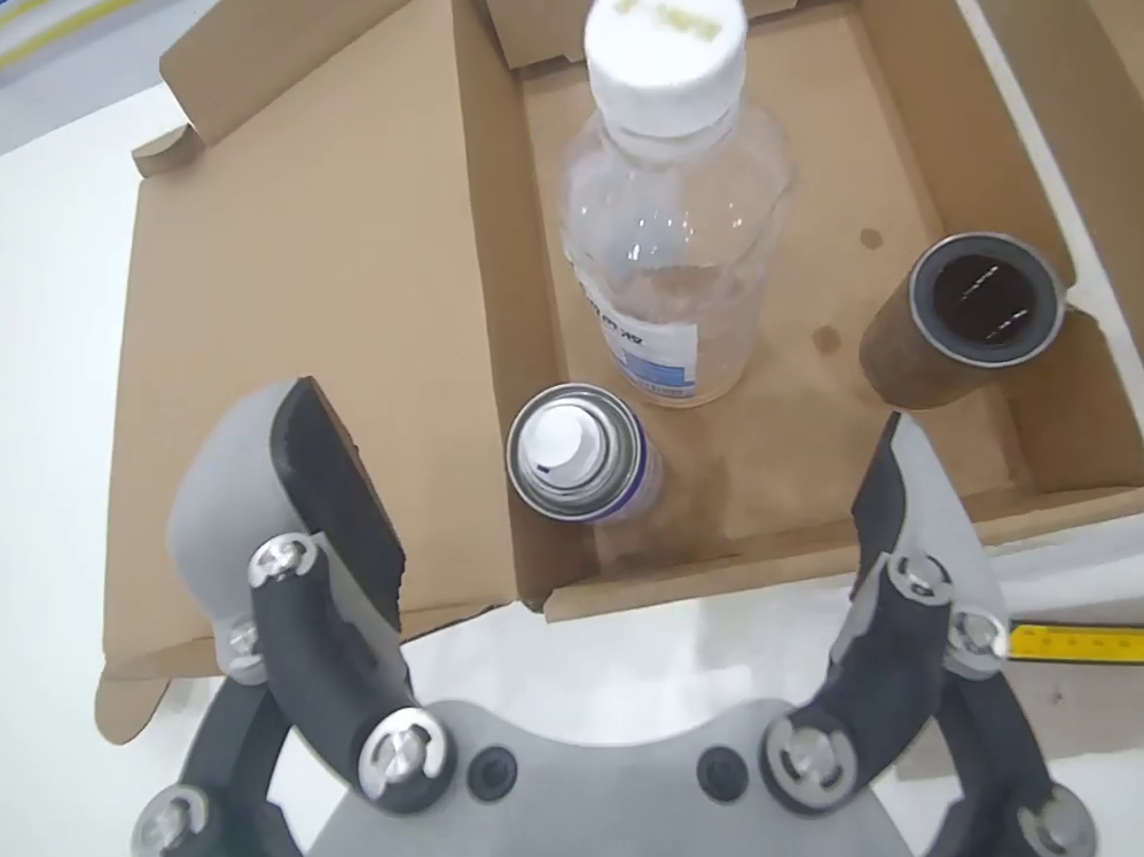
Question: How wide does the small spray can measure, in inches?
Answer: 1.8 inches

